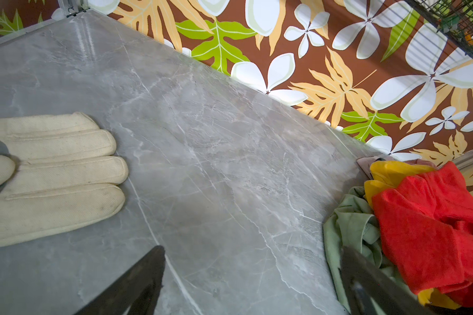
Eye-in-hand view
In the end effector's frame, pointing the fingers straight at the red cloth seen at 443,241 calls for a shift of 9 inches right and 4 inches down.
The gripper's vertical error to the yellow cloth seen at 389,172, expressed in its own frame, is 5 inches down.
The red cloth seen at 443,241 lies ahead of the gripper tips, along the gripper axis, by 3 inches.
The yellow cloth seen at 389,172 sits 16 inches from the camera.
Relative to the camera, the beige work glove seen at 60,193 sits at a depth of 7 inches.
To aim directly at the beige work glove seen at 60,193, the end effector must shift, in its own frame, down.
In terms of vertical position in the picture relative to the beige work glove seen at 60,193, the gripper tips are further down.
